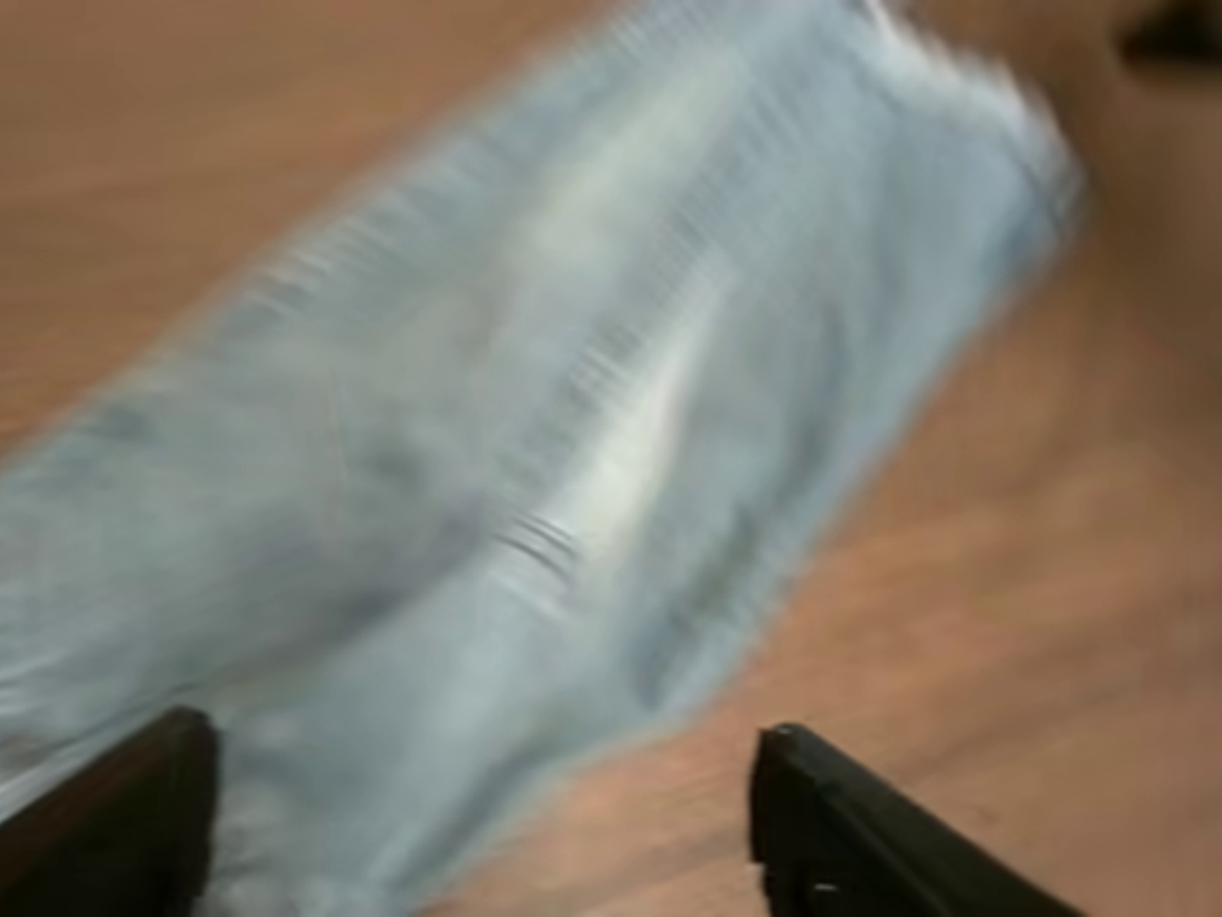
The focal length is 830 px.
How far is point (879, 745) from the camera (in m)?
0.287
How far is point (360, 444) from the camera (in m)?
0.290
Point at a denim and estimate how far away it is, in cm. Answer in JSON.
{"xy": [413, 531], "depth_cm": 28.4}
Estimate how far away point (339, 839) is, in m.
0.255
